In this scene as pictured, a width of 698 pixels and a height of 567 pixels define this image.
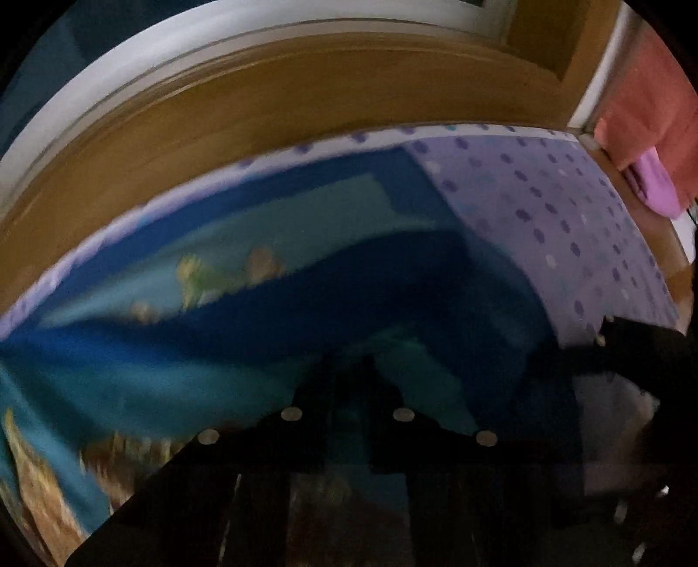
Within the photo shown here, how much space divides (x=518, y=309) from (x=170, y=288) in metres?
0.218

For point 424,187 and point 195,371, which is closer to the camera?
point 195,371

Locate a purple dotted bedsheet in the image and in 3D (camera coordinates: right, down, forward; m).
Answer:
[545, 209], at (0.175, -0.076, 0.179)

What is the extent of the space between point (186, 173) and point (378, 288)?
16.3 centimetres

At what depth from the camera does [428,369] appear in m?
0.132

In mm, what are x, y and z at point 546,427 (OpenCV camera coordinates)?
(123, 81, 115)

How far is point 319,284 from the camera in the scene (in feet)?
0.475

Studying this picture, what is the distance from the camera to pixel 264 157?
0.586 feet

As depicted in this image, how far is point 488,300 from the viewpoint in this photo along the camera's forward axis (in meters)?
0.144

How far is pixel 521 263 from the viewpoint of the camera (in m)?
0.158

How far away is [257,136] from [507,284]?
0.201m

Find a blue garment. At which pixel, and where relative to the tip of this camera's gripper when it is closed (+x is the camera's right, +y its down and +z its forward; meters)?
(305, 314), offset (-0.021, -0.025, 0.008)

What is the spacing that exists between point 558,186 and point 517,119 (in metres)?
0.108

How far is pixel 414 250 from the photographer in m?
0.154

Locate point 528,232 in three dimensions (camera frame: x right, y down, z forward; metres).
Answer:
(0.141, -0.049, 0.169)

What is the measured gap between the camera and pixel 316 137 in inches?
7.26

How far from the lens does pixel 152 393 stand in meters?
0.119
